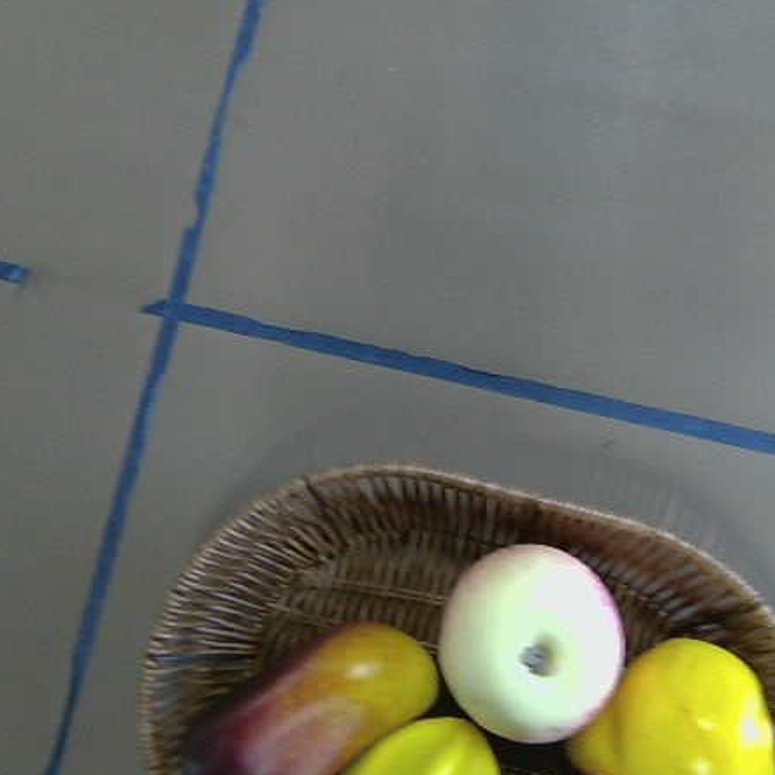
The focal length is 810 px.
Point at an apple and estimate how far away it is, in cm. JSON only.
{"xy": [533, 630], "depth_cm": 32.7}
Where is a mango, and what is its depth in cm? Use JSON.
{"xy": [278, 735], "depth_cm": 34.8}
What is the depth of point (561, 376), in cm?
41.2
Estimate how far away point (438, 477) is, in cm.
36.6
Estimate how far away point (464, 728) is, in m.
0.36
